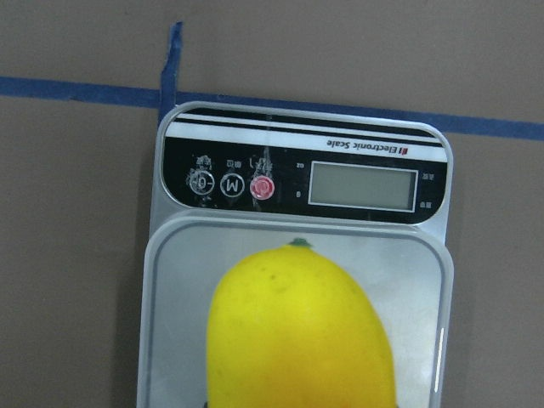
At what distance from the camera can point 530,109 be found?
0.721ft

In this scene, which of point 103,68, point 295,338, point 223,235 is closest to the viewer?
point 295,338

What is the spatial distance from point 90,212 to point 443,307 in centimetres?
18.3

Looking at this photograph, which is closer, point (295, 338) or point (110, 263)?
point (295, 338)

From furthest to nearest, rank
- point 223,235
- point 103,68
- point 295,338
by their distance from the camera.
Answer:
point 103,68 → point 223,235 → point 295,338

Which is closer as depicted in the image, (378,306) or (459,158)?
(378,306)

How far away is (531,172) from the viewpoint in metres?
0.222

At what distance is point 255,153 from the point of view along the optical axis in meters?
0.189

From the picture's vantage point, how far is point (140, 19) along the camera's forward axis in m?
0.203

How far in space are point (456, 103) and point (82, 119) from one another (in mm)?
200

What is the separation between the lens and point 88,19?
0.659ft

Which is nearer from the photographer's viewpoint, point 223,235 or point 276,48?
point 223,235

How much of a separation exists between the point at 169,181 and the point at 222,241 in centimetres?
3.9

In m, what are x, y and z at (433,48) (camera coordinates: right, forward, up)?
(0.087, 0.214, 0.086)

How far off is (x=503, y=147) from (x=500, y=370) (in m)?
0.128

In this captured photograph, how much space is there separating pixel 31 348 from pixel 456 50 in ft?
0.919

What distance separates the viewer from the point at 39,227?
0.678ft

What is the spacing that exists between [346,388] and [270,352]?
1.14 inches

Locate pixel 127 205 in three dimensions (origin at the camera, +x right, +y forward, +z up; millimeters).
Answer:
(-76, 208, 1)

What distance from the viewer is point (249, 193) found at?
0.622 ft

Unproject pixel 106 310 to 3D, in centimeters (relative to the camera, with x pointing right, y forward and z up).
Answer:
(-8.9, 21.1, -5.6)

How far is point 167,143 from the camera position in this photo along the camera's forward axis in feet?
0.610

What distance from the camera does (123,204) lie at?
0.208 meters
